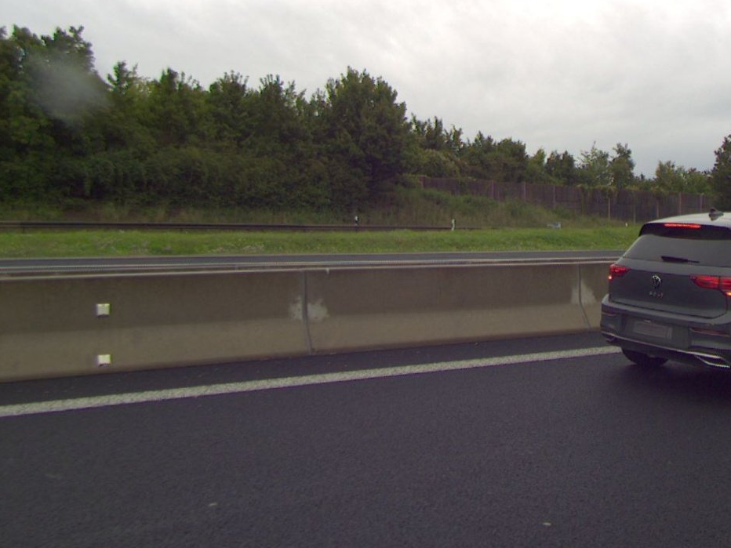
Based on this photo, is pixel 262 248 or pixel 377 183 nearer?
pixel 262 248

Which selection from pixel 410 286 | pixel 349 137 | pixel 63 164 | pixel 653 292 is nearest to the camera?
pixel 653 292

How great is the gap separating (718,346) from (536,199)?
69.4 metres

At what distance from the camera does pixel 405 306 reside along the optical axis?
27.0 feet

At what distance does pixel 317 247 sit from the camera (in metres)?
24.7

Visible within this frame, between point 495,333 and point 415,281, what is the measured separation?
1031 mm

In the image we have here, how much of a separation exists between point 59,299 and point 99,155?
42327 millimetres

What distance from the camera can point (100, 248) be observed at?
2280 cm

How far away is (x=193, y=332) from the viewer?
728 centimetres

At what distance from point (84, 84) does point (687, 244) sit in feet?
150

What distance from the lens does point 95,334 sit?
22.9 ft

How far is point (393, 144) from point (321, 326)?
50.5 metres

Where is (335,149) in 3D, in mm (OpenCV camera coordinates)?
(-2140, -8752, 56313)

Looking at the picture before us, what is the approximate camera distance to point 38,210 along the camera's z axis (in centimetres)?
4364

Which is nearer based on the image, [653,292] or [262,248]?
[653,292]

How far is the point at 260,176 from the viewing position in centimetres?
5184

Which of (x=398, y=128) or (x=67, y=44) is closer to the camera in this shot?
(x=67, y=44)

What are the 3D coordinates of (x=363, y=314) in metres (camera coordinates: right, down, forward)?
(0.00, 0.39, 7.99)

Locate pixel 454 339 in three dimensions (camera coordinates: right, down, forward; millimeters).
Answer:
(967, 662, 8318)

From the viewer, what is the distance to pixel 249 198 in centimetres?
5220

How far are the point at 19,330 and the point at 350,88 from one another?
173 ft

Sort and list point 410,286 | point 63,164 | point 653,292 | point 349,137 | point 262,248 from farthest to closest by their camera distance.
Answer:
point 349,137 → point 63,164 → point 262,248 → point 410,286 → point 653,292

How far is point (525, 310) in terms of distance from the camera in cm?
883
